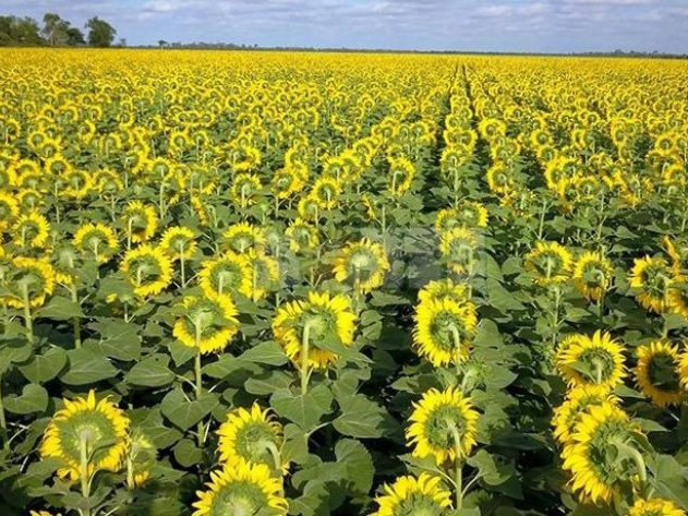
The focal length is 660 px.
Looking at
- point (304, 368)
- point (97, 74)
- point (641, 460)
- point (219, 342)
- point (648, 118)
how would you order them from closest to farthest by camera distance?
point (641, 460), point (304, 368), point (219, 342), point (648, 118), point (97, 74)

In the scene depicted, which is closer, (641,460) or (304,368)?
(641,460)

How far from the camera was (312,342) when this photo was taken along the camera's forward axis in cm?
247

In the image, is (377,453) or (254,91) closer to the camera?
(377,453)

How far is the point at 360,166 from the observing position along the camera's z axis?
698cm

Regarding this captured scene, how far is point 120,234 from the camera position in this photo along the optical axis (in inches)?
213

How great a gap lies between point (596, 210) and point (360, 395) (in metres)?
4.57

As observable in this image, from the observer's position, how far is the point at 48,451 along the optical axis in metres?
2.18

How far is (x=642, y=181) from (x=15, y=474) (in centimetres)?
680

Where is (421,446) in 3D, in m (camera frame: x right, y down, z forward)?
(0.25, 0.61, 2.12)

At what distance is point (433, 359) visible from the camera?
2634 mm

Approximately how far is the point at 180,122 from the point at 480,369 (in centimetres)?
1043

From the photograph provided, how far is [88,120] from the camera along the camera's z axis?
36.1 ft

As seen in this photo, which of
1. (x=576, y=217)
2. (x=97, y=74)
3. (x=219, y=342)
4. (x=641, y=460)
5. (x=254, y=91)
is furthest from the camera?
(x=97, y=74)

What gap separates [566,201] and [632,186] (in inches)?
32.2

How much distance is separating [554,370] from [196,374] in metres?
1.60

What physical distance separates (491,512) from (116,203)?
18.2ft

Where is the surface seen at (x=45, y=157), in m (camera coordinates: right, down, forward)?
(-3.57, -1.20, 8.02)

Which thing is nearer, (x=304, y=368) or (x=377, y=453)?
(x=304, y=368)

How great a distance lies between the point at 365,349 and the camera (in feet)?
12.8

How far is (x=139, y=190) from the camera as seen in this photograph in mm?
5943

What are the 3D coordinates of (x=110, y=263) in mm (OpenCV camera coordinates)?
(-1946, 46, 5584)

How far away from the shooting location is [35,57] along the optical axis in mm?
34330
